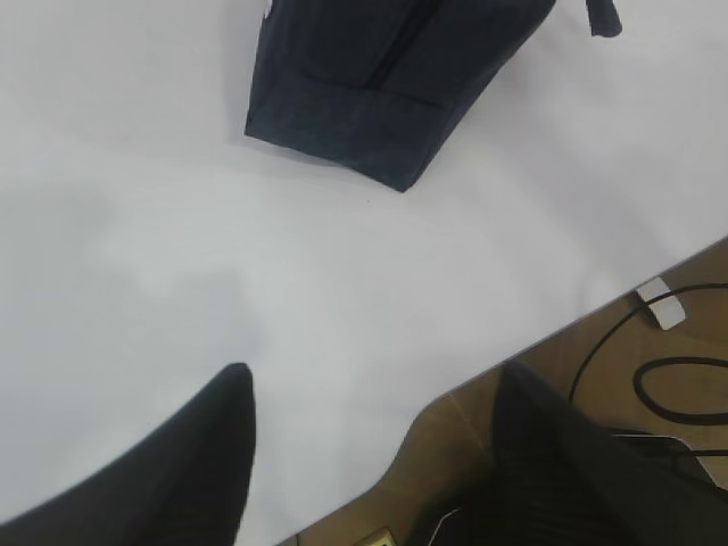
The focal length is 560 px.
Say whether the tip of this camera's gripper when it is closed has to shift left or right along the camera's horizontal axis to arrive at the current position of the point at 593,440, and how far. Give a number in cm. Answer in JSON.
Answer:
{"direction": "right", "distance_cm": 3.3}

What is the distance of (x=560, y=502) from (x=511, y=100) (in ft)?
1.275

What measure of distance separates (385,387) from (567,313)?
0.129m

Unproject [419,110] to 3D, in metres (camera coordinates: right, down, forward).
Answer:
(0.031, -0.082, 0.321)

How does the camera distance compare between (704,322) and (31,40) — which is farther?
(704,322)

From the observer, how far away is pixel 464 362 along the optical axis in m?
0.349

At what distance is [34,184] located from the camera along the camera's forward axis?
0.387 meters

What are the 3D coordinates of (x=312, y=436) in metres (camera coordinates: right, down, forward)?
(-0.030, 0.106, 0.328)

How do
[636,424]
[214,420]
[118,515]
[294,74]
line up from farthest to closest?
1. [636,424]
2. [294,74]
3. [214,420]
4. [118,515]

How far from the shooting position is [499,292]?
369mm

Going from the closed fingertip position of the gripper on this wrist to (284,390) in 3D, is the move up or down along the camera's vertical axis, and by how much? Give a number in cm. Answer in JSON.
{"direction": "down", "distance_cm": 5.1}

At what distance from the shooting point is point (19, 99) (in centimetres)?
41.5

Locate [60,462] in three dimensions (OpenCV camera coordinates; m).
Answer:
(-0.170, 0.117, 0.317)

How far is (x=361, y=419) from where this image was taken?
1.092 feet

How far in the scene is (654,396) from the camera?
1.056 m

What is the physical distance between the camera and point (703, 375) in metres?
1.073

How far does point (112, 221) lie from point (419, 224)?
0.208 m

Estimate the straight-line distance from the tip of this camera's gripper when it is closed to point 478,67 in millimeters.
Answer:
221

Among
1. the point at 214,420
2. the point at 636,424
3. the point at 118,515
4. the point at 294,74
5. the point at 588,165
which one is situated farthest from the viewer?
the point at 636,424

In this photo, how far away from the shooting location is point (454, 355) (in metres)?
0.351

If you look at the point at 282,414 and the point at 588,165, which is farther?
the point at 588,165

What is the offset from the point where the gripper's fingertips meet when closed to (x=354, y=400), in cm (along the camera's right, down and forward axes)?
(-0.8, 5.7, 21.6)

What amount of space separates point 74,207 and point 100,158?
4.1cm

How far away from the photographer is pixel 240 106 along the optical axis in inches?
16.59

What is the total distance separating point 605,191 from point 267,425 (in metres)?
0.281

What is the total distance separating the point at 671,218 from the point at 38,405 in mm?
426
